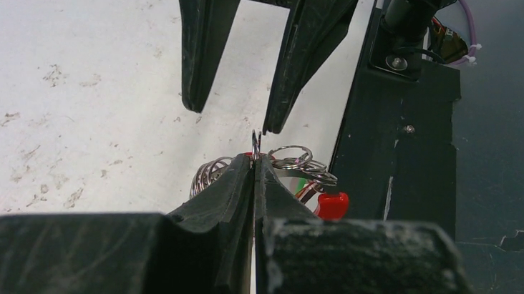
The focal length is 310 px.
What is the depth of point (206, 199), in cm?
8.9
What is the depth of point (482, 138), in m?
0.374
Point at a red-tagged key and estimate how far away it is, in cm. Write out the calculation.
Location: (332, 204)
Opposite edges: (317, 206), (348, 206)
Span in pixels = 348 - 317 = 31 px
True span ≈ 1.9 cm
Depth = focal length * true span / span in pixels = 310 * 1.9 / 31 = 19.0 cm
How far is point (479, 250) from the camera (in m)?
0.300
